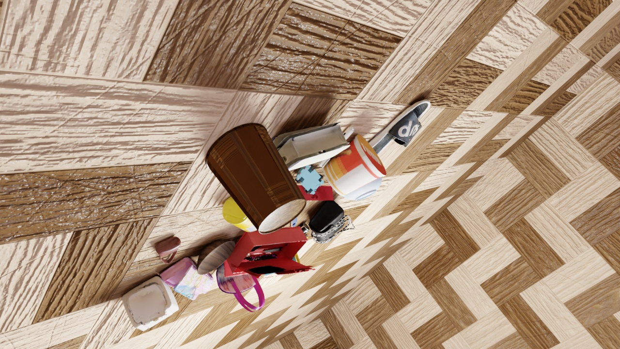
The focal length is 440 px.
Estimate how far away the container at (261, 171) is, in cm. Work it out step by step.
Edge pixels: (227, 130), (282, 227)
Physical size ≈ 20.4 cm
Apparent size = sqrt((282 - 227)^2 + (227 - 130)^2) = 112 px
Distance = focal length * physical size / apparent size = 440 * 20.4 / 112 = 80.1 cm
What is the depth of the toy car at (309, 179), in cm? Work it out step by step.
Edge pixels: (299, 168), (317, 188)
Physical size ≈ 6.7 cm
Apparent size = sqrt((317 - 299)^2 + (188 - 168)^2) = 27 px
Distance = focal length * physical size / apparent size = 440 * 6.7 / 27 = 109.2 cm
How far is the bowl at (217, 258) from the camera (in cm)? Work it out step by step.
Edge pixels: (198, 273), (232, 240)
Physical size ≈ 12.3 cm
Apparent size = sqrt((232 - 198)^2 + (273 - 240)^2) = 47 px
Distance = focal length * physical size / apparent size = 440 * 12.3 / 47 = 115.1 cm
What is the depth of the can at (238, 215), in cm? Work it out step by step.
Edge pixels: (226, 199), (251, 232)
Physical size ≈ 9.5 cm
Apparent size = sqrt((251 - 226)^2 + (232 - 199)^2) = 41 px
Distance = focal length * physical size / apparent size = 440 * 9.5 / 41 = 102.0 cm
